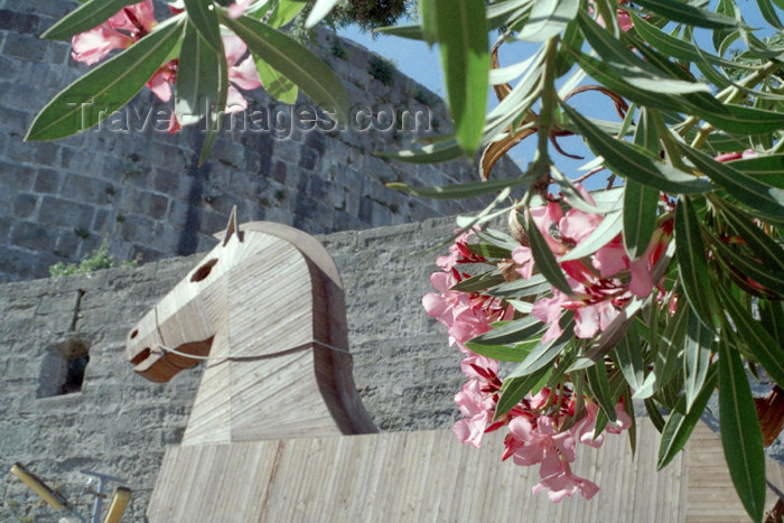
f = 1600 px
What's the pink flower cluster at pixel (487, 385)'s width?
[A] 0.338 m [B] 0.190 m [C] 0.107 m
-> B
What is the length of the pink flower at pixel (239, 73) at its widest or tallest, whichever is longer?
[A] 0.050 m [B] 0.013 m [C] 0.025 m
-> A
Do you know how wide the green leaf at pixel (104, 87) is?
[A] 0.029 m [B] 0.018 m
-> A
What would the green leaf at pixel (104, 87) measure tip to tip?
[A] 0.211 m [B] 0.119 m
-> B
